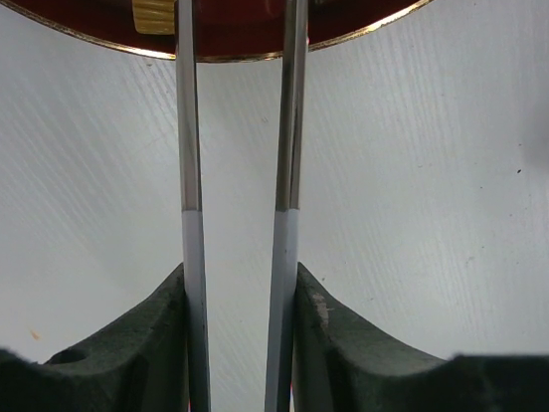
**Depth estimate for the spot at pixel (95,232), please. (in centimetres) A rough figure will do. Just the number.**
23

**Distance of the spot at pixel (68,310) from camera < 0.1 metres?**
Nope

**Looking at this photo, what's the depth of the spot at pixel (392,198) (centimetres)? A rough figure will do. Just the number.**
24

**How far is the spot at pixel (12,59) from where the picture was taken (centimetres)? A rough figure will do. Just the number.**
18

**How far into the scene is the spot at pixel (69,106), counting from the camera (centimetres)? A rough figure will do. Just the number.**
20

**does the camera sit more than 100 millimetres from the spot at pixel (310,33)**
Yep

